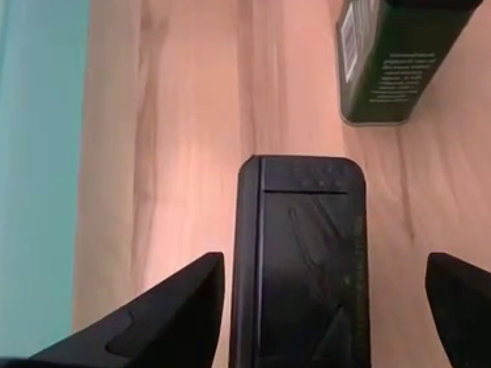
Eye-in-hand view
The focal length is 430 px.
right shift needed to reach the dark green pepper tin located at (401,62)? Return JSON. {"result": true}
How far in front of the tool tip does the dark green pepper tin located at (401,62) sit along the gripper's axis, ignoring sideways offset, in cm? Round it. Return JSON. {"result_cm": 6}
